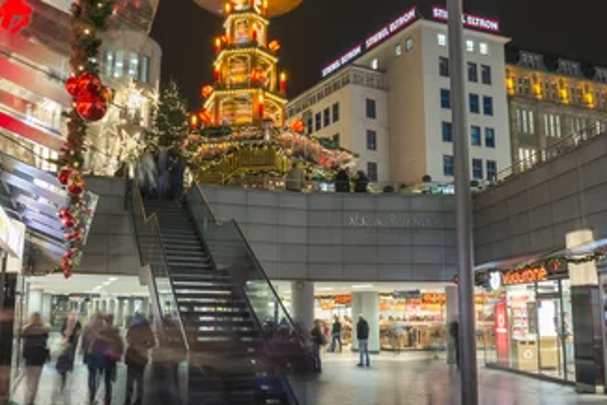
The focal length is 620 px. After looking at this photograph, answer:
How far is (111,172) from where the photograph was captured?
23989 millimetres

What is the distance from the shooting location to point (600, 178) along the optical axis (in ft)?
48.2

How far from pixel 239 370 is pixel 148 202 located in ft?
31.6

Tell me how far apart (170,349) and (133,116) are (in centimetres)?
2455

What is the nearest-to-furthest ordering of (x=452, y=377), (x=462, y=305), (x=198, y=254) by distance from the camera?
(x=462, y=305) → (x=198, y=254) → (x=452, y=377)

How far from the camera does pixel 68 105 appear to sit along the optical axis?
21.4ft

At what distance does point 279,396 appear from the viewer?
1013 cm

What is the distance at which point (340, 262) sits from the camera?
20.9 meters

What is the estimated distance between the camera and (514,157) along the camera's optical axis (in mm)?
57575

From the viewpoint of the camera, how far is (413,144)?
53.1 metres

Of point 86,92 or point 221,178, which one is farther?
point 221,178

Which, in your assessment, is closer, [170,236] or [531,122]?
[170,236]

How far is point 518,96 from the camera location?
60.3 meters

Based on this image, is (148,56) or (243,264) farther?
(148,56)

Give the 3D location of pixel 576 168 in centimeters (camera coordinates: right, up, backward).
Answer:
(661, 80, -1564)

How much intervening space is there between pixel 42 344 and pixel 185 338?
3.07 metres

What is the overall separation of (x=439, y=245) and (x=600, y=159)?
7.56 metres

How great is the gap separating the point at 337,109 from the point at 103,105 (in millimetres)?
53279

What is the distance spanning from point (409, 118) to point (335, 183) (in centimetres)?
3344

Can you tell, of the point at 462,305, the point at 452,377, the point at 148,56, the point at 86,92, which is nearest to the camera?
the point at 86,92

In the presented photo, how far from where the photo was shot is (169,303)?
11.8 meters

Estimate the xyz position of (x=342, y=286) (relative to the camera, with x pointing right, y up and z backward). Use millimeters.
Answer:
(1508, -3336, -24509)

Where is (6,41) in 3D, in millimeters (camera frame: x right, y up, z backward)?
(-3357, 1812, -6819)
